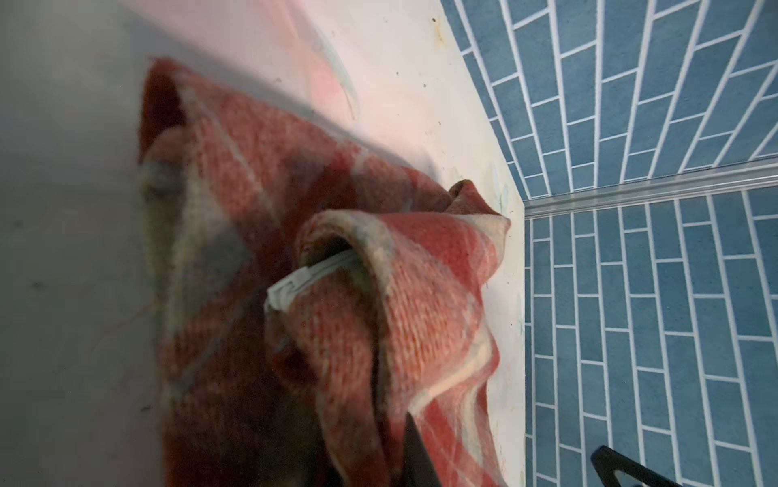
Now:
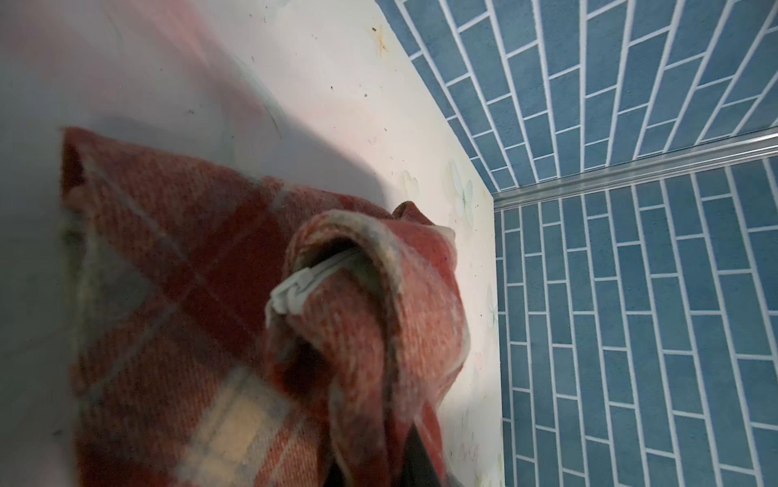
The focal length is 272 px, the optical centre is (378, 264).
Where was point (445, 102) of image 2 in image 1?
[489, 102]
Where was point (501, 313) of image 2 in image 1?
[527, 324]
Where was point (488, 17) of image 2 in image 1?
[547, 14]
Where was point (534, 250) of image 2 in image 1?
[564, 261]
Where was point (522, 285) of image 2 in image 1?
[550, 297]
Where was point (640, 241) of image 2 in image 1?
[682, 258]
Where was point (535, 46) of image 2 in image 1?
[592, 47]
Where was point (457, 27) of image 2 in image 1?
[513, 24]
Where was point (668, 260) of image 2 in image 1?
[713, 280]
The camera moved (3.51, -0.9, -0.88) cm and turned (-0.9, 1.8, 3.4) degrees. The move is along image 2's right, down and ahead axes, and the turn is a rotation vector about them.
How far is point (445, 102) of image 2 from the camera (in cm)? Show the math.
Match in image 1: (489, 102)
Lens distortion: small, but non-square pixels can throw off triangulation
Depth: about 41.9 cm
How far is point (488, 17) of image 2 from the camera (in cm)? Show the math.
Match in image 1: (547, 14)
Lens distortion: small, but non-square pixels can throw off triangulation
Depth: about 30.5 cm
